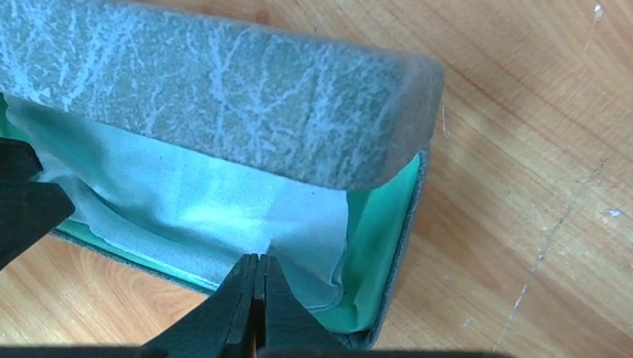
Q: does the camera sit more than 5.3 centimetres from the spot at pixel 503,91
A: yes
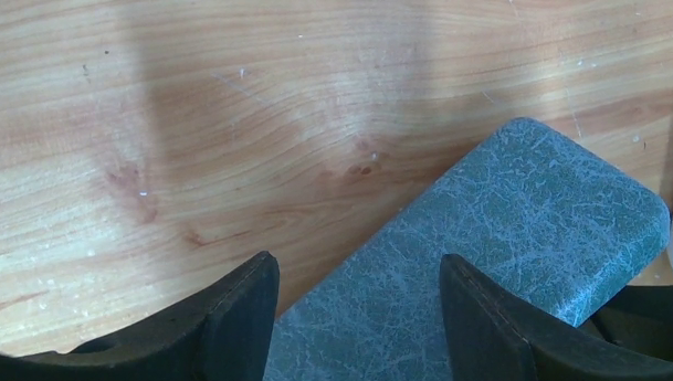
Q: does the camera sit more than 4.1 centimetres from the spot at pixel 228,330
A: yes
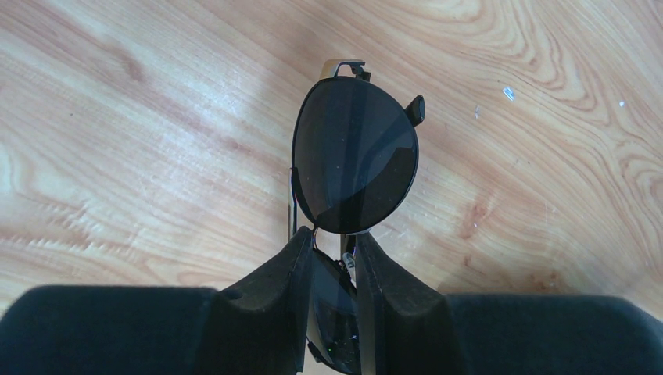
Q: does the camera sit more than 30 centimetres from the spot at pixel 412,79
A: no
